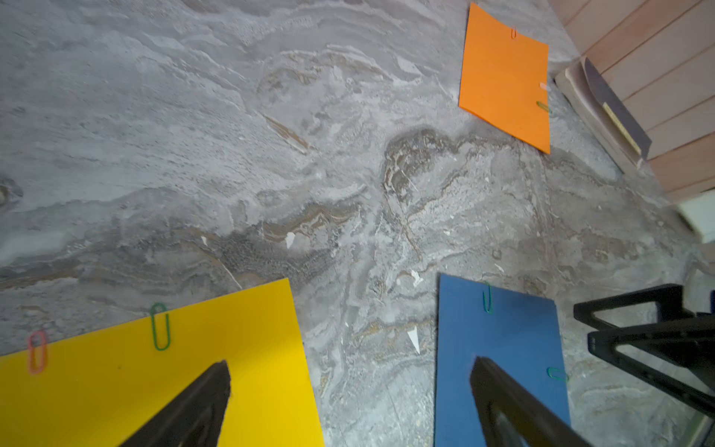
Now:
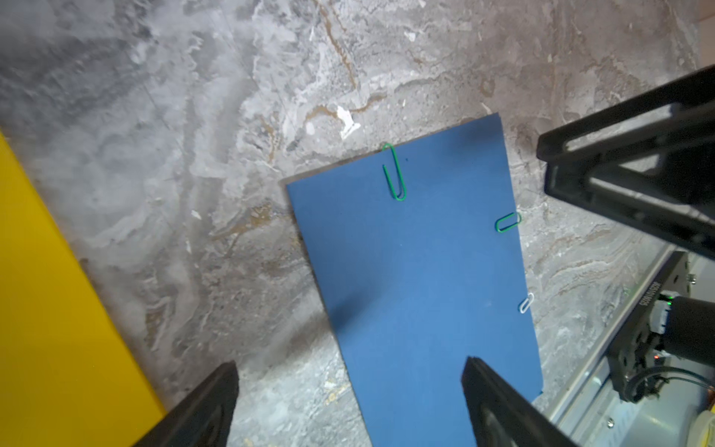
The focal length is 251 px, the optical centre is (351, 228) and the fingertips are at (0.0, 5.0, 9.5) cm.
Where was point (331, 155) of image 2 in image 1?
[409, 295]
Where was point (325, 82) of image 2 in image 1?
[405, 259]
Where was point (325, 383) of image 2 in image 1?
out of view
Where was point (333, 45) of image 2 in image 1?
[409, 241]
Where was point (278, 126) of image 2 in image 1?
[384, 281]
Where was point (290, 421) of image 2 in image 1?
out of view
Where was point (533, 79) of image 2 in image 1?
[528, 247]
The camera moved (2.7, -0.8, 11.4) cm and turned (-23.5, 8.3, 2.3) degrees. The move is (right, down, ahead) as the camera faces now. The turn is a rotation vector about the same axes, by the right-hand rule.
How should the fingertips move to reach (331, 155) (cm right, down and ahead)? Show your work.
Same point in image 1: (409, 295)
Lens distortion: small
With the camera's turn undone = (409, 295) rotated by (23.5, -8.3, -2.3) degrees = (371, 188)
Shift in x = 371 - 331 = 40 px
Pixels from centre = 371 - 351 = 20 px
Depth = (focal length · move right - pixels from centre · move ahead) / shift = (251 · 2.7 - 20 · 11.4) / 40 = (677.7 - 228) / 40 = 449.7 / 40 = 11.2 cm
Right of the camera ≈ -0.9 cm
Down from the camera ≈ -3.0 cm
From the fingertips = (right, down, depth) - fingertips = (-0.9, -3.0, 11.2) - (0.0, 5.0, 9.5) = (-0.9, -8.0, 1.7) cm
Would closing now pinch that exact spot? no
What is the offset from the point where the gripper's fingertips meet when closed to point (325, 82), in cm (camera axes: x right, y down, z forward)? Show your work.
Same point in image 1: (405, 259)
Lens distortion: small, but non-square pixels can throw off triangulation
Estimated depth ≈ 11.5 cm
Right of the camera ≈ -1.2 cm
Down from the camera ≈ -6.3 cm
From the fingertips = (right, down, depth) - fingertips = (-1.2, -6.3, 11.5) - (0.0, 5.0, 9.5) = (-1.2, -11.3, 2.0) cm
Would closing now pinch that exact spot? no
